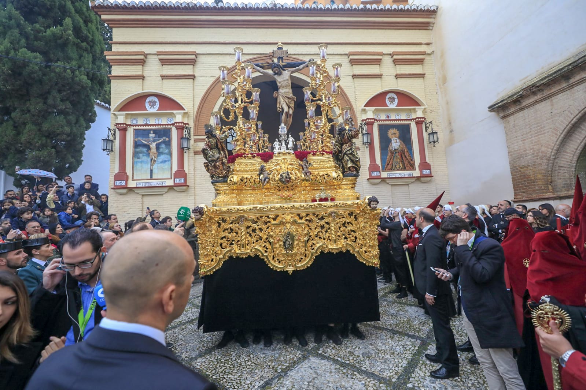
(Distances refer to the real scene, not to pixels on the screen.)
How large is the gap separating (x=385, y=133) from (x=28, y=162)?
14.5 meters

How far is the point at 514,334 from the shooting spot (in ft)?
7.39

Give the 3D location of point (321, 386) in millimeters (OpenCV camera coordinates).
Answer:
(279, 1903, 2693)

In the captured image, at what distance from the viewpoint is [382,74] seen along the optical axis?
36.6ft

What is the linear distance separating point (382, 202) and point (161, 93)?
9.33 m

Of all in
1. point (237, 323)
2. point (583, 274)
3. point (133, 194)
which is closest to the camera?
point (583, 274)

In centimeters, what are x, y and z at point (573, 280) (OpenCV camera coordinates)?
(186, 57, 180)

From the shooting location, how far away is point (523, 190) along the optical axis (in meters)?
7.97

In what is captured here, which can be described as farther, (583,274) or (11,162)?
(11,162)

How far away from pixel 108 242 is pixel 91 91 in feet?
45.6

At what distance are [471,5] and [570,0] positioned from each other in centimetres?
353

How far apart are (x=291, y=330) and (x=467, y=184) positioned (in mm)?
9293

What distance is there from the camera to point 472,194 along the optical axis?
9875 millimetres

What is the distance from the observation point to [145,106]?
10.1m

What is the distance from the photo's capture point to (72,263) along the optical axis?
1859 millimetres

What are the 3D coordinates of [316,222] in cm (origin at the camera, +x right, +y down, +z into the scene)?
(32, 38, 379)

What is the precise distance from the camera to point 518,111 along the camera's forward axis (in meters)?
7.99

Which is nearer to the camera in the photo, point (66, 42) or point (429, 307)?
point (429, 307)

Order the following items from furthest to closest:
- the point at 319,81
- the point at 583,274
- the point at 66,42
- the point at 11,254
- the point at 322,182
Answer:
the point at 66,42, the point at 319,81, the point at 322,182, the point at 11,254, the point at 583,274

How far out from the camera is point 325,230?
3.79m

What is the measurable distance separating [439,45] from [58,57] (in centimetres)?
1618

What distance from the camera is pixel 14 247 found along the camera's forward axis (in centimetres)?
238

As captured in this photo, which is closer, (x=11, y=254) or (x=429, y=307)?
(x=11, y=254)
